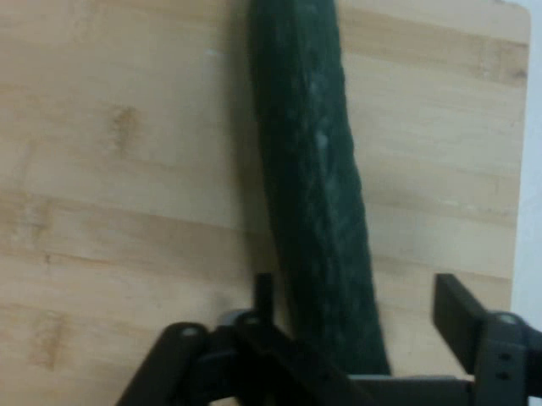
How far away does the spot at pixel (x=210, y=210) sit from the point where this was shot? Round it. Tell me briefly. The estimated depth of the spot at pixel (x=210, y=210) from the camera is 22 cm.
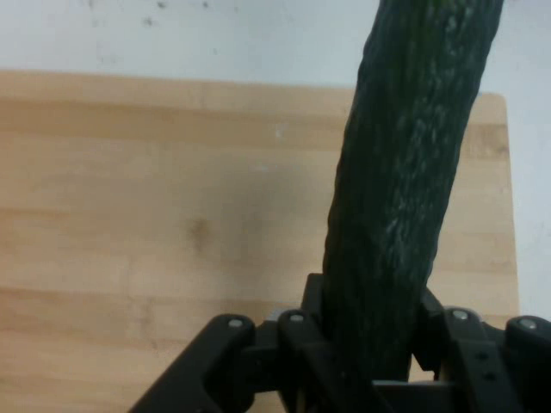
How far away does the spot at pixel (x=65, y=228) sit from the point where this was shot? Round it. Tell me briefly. The estimated depth of the spot at pixel (x=65, y=228) from the camera is 31 cm.
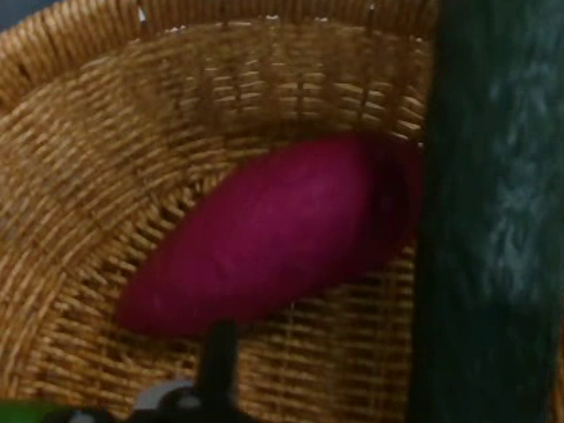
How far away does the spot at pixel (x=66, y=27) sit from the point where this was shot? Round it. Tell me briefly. The estimated depth of the spot at pixel (x=66, y=27) from the camera is 25 cm.
